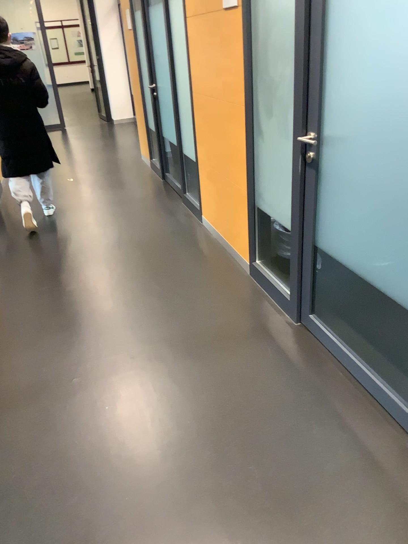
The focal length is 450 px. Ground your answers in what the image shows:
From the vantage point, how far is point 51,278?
3.22m

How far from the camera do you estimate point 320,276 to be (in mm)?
2941

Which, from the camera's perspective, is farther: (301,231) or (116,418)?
(301,231)

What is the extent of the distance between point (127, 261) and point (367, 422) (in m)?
2.10

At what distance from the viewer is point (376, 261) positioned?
174 cm

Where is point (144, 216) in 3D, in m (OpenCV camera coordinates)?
(-0.55, -0.46, 4.20)

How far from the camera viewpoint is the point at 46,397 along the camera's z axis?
6.95ft

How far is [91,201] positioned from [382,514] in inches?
154

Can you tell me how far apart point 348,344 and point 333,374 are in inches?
8.2

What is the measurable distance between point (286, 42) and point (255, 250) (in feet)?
4.26

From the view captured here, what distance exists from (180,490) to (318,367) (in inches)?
35.2

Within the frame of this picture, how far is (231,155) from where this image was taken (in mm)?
2883

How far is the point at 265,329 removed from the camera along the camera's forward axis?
8.12ft

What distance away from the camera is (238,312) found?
2.65 meters

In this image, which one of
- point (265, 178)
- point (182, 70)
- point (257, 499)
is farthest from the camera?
point (182, 70)

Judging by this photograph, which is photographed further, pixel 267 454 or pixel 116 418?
pixel 116 418

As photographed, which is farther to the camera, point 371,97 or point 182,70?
point 182,70

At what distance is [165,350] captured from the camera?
2377 mm

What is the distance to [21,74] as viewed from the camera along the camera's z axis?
3682 millimetres

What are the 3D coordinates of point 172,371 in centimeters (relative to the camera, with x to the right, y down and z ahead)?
(-15, 52, 222)

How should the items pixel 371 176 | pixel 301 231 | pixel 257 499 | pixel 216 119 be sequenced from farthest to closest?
pixel 216 119 > pixel 301 231 > pixel 371 176 > pixel 257 499

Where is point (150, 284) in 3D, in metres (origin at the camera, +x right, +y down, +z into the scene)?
(-0.35, 0.13, 3.03)

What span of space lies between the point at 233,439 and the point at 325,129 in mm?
1347
